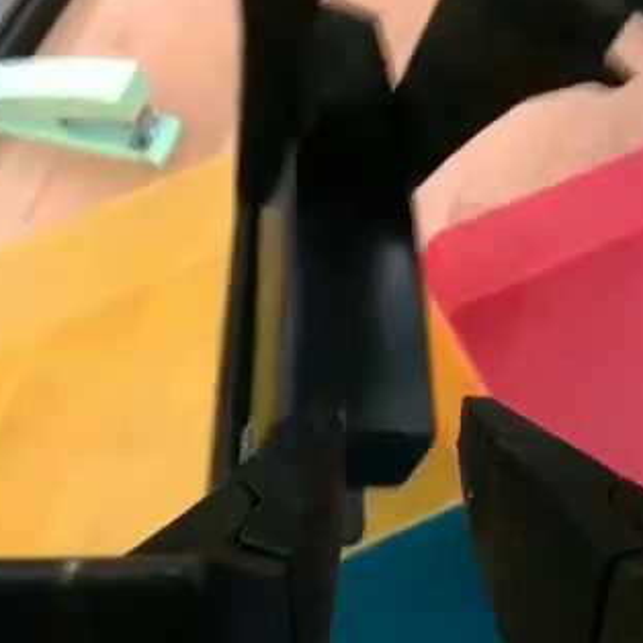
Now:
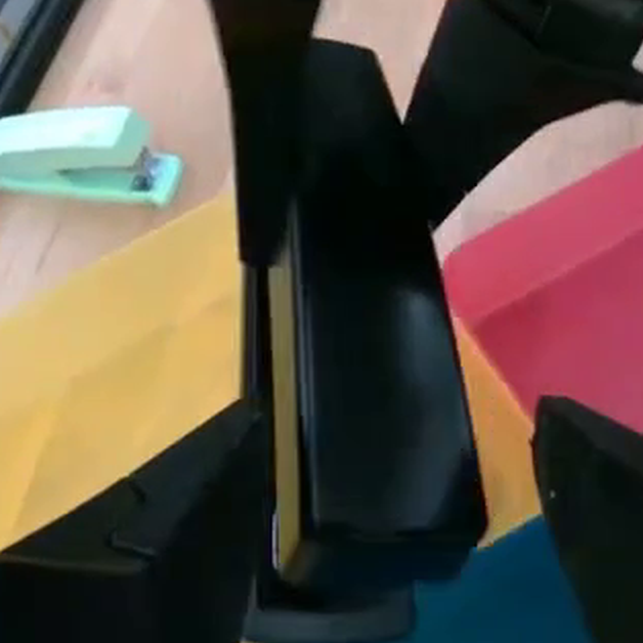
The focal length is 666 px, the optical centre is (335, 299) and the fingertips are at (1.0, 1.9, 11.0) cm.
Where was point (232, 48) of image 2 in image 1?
[254, 2]
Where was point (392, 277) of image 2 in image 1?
[375, 224]
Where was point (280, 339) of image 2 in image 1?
[268, 280]
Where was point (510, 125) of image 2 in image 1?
[494, 98]
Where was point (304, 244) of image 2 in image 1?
[299, 190]
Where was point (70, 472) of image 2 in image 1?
[40, 417]
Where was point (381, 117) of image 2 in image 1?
[377, 83]
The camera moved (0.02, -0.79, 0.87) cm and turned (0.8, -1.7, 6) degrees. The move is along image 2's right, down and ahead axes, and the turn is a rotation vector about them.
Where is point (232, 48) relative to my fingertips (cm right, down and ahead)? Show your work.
In image 1: (254, 2)
Lens distortion: small
Without the rotation = (254, 2) rotated by (-0.8, 1.7, -6) degrees = (245, 23)
Disparity in y = 23 - 48 = -25 px
Pixels from centre = 23 - 299 = -276 px
Depth = (focal length * move down - pixels from centre * move ahead) / disparity = (666 * (-0.79) - (-276) * 0.87) / (-25) = (-526.14 - (-240.12)) / (-25) = -286.02 / (-25) = 11.4 cm
Right of the camera = (x - centre x) * depth / focal length = (232 - 335) * 11.4 / 666 = -1.8 cm
Down from the camera = (y - centre y) * depth / focal length = (48 - 299) * 11.4 / 666 = -4.3 cm
From the fingertips = (right, down, depth) - fingertips = (-1.8, -4.3, 11.4) - (1.0, 1.9, 11.0) = (-2.8, -6.2, 0.4) cm
Would closing now pinch that exact spot? no
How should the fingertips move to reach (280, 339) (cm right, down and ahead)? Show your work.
In image 1: (268, 280)
Lens distortion: small
Without the rotation = (268, 280) rotated by (-0.8, 1.7, -6) degrees = (287, 295)
Disparity in y = 295 - 339 = -44 px
Pixels from centre = 295 - 299 = -4 px
Depth = (focal length * move down - pixels from centre * move ahead) / disparity = (666 * (-0.79) - (-4) * 0.87) / (-44) = (-526.14 - (-3.48)) / (-44) = -522.66 / (-44) = 11.9 cm
Right of the camera = (x - centre x) * depth / focal length = (280 - 335) * 11.9 / 666 = -1.0 cm
Down from the camera = (y - centre y) * depth / focal length = (339 - 299) * 11.9 / 666 = 0.7 cm
From the fingertips = (right, down, depth) - fingertips = (-1.0, 0.7, 11.9) - (1.0, 1.9, 11.0) = (-2.0, -1.2, 0.9) cm
Would closing now pinch that exact spot? maybe
